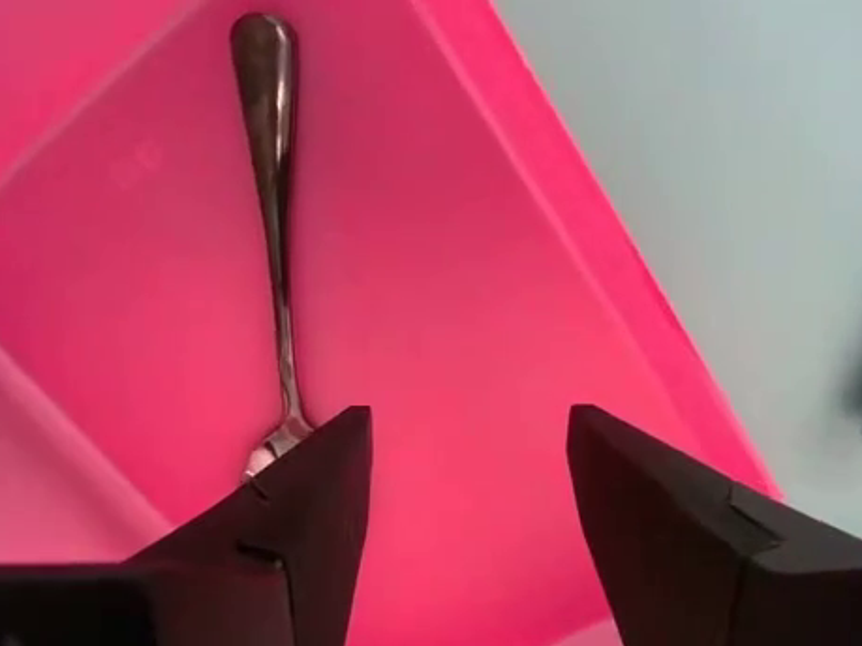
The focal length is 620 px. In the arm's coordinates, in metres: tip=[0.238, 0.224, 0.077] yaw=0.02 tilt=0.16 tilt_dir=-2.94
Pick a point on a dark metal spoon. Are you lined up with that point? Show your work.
Dark metal spoon: at (275, 209)
Going straight down, the gripper lands at: (506, 308)
Offset right in the picture ~ -0.063 m
Offset up in the picture ~ 0.028 m
Picture right, in the arm's axes = (cos(yaw), sin(yaw)) = (cos(0.02), sin(0.02)) = (1.000, 0.020)
Picture up, in the arm's axes = (-sin(yaw), cos(yaw)) = (-0.020, 1.000)
Move = offset right * picture right + offset up * picture up = -0.063 * (1.000, 0.020) + 0.028 * (-0.020, 1.000) = (-0.064, 0.027) m
Goal = tip + move = (0.238, 0.224) + (-0.064, 0.027) = (0.174, 0.251) m
Length of the move = sqrt((-0.064)**2 + 0.027**2) = 0.069 m
Lined up (within 0.02 m)? 0.069 >= 0.02, so no
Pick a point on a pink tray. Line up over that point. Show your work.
Pink tray: at (449, 226)
Going straight down, the gripper lands at: (506, 308)
Offset right in the picture ~ -0.016 m
Offset up in the picture ~ 0.023 m
Picture right, in the arm's axes = (cos(yaw), sin(yaw)) = (cos(0.02), sin(0.02)) = (1.000, 0.020)
Picture up, in the arm's axes = (-sin(yaw), cos(yaw)) = (-0.020, 1.000)
Move = offset right * picture right + offset up * picture up = -0.016 * (1.000, 0.020) + 0.023 * (-0.020, 1.000) = (-0.016, 0.023) m
Goal = tip + move = (0.238, 0.224) + (-0.016, 0.023) = (0.222, 0.247) m
Length of the move = sqrt((-0.016)**2 + 0.023**2) = 0.028 m
Already lined up (within 0.02 m)? 0.028 >= 0.02, so no
